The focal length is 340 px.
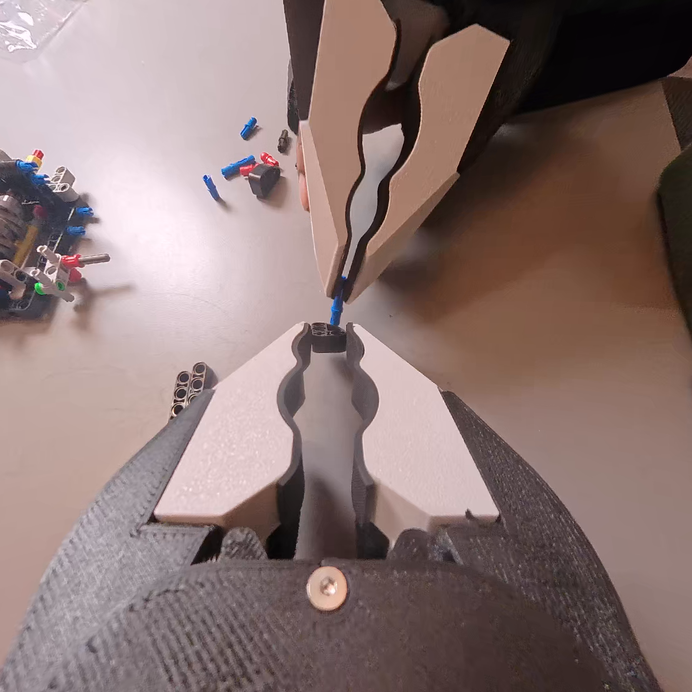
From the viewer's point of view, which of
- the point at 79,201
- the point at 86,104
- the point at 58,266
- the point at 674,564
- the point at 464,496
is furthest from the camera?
the point at 86,104

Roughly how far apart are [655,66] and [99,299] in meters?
0.378

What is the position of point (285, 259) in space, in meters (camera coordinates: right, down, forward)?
(-0.036, -0.050, 0.197)

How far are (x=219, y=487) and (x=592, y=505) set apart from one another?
15.3 centimetres

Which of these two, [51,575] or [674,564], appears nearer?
[51,575]

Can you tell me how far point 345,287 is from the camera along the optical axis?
0.146m

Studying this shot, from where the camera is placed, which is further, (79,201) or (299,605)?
(79,201)

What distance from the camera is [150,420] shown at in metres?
0.161

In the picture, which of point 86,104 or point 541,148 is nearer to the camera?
point 541,148

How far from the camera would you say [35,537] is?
14.1cm

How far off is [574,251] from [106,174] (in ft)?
0.991

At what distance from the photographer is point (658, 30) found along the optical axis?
0.767 feet

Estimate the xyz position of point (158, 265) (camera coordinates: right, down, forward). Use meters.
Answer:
(-0.114, -0.048, 0.199)

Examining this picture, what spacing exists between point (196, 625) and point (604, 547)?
0.520 ft

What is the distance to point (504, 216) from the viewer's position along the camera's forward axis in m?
0.203

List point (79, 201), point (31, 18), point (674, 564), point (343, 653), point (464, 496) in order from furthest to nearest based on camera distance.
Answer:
point (31, 18), point (79, 201), point (674, 564), point (464, 496), point (343, 653)

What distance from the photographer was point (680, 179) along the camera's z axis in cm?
18.3

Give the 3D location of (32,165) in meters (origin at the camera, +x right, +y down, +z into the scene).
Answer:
(-0.176, -0.100, 0.182)

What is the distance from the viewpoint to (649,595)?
0.423ft

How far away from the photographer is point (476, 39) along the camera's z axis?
11.8cm

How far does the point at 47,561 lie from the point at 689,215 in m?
0.340

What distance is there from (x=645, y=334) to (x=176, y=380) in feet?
0.753

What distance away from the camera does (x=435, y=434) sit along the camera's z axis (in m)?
0.082
